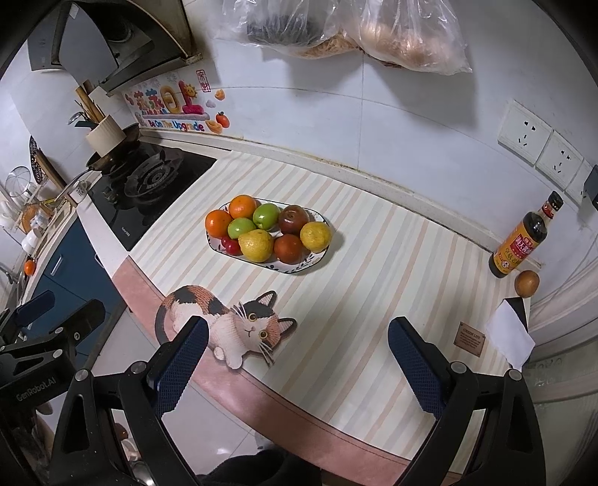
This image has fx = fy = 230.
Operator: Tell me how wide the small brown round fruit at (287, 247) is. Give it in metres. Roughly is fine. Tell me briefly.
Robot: About 0.05 meters across.
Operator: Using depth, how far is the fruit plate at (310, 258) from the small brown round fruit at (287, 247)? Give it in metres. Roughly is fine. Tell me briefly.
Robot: About 0.06 meters apart.
